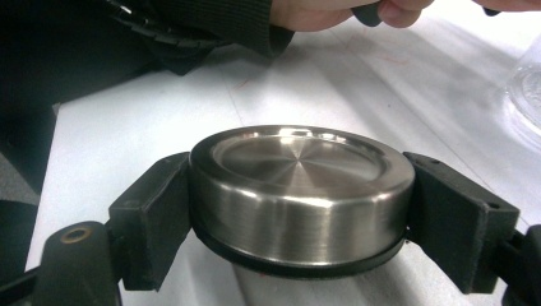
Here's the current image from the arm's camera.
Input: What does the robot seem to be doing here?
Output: It seems to be gripping a round metal object above or on a white table.
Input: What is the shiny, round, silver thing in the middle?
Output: A brushed metal lid or cap
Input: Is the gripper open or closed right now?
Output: Its jaws are partly open, with an object held between them.
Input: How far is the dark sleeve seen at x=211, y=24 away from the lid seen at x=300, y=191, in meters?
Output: Approx. 0.125m
